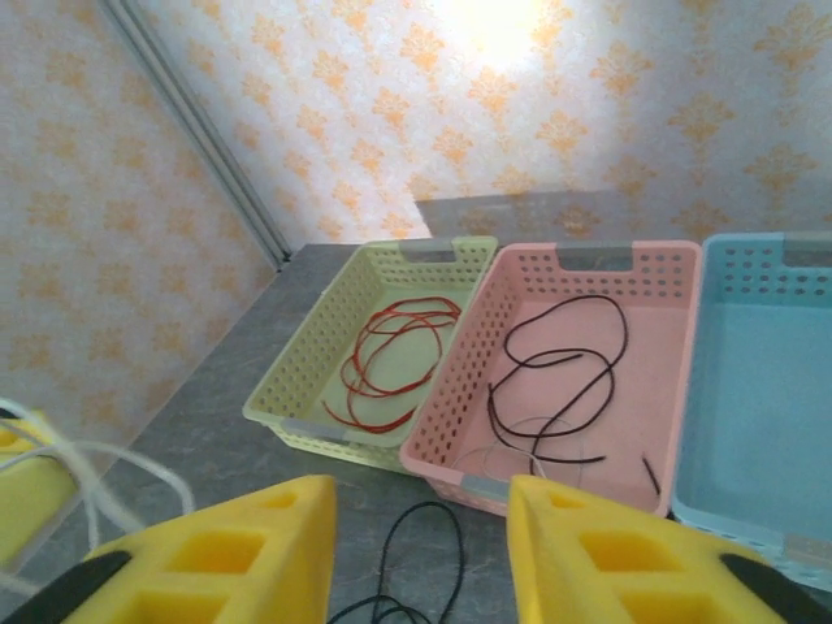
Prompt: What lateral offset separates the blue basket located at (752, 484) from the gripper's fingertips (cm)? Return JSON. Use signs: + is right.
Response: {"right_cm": 25.9}

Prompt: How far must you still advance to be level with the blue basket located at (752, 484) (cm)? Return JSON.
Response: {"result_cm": 22.6}

